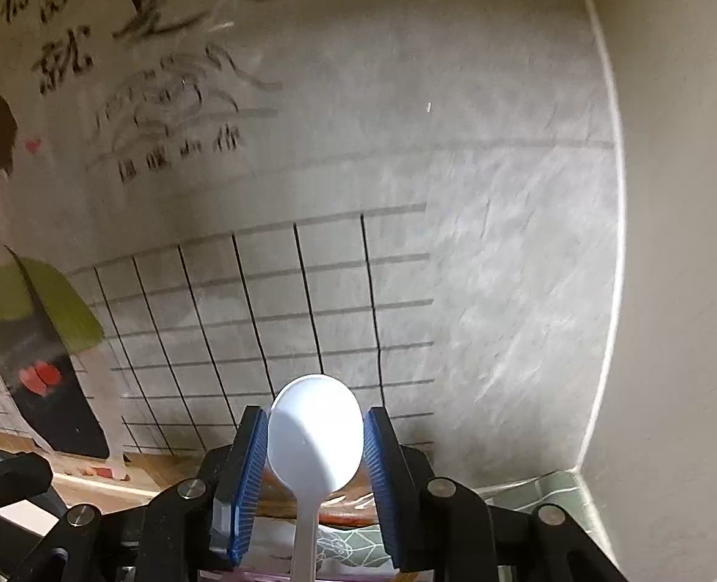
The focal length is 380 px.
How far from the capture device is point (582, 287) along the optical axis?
0.771 feet

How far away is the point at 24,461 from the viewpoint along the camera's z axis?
0.325ft

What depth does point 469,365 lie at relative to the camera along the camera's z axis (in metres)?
0.26

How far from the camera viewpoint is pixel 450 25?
7.10 inches

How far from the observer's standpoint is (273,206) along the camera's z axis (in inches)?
8.81

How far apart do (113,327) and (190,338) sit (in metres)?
0.07

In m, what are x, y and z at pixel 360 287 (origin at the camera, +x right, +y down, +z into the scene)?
(0.001, -0.002, 0.241)

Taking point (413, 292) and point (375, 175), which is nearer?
point (375, 175)

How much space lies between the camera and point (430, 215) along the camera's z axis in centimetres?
22.4

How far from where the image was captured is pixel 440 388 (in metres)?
0.27

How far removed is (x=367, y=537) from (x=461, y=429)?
0.406 feet

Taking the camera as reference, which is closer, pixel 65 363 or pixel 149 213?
pixel 149 213

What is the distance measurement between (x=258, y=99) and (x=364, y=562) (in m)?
0.35

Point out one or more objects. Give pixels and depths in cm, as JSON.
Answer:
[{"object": "white spoon", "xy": [314, 443], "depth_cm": 12.7}]

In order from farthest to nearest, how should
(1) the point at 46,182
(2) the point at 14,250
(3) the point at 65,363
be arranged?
1. (3) the point at 65,363
2. (2) the point at 14,250
3. (1) the point at 46,182

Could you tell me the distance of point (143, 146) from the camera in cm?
20.7

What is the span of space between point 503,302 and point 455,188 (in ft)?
0.27

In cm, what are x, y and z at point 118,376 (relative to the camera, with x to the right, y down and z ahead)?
(-21.0, 7.3, 27.5)
